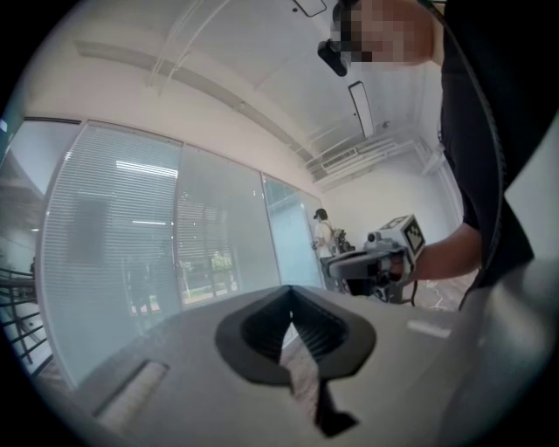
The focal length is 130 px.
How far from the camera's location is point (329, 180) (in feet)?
10.11

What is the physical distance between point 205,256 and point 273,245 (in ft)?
2.49

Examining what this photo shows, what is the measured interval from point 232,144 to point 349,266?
5.869 feet

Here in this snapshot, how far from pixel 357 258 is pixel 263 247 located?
126.3cm

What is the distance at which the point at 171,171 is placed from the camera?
2.818ft

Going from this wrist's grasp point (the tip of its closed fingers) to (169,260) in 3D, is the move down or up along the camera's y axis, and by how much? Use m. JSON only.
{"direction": "down", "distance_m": 0.216}

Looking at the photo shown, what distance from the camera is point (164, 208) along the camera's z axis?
0.77m

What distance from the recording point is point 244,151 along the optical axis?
1.57 metres

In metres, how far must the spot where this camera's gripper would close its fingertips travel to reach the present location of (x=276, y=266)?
1.40

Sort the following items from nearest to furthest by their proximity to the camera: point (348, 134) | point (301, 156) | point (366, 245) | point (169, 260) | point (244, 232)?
point (366, 245) → point (169, 260) → point (244, 232) → point (348, 134) → point (301, 156)

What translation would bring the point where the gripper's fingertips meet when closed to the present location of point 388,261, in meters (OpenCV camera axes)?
(0.156, 0.010, 0.060)

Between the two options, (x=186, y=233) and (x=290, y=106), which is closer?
(x=186, y=233)

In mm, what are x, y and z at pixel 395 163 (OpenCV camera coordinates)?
(2477, -1275, 2272)

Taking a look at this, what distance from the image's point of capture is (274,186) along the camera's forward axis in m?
1.86

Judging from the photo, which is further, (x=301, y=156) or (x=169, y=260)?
(x=301, y=156)

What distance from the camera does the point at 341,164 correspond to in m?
2.85

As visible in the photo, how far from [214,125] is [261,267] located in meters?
1.76

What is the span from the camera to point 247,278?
3.692 feet

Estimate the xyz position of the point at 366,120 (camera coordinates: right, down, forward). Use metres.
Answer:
(1.231, -1.489, 1.486)

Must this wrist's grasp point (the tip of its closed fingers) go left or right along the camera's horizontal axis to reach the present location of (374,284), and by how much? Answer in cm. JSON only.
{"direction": "right", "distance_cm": 14.8}

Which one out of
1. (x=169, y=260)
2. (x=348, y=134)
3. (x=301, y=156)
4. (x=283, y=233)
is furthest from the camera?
(x=301, y=156)

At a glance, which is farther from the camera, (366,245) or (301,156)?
(301,156)

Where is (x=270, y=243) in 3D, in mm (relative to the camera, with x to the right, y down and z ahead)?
(-144, 248, 1468)

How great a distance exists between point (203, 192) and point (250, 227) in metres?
0.55

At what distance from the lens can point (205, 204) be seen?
103.6 cm

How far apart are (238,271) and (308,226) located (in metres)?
1.47

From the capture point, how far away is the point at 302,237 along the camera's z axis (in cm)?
200.5
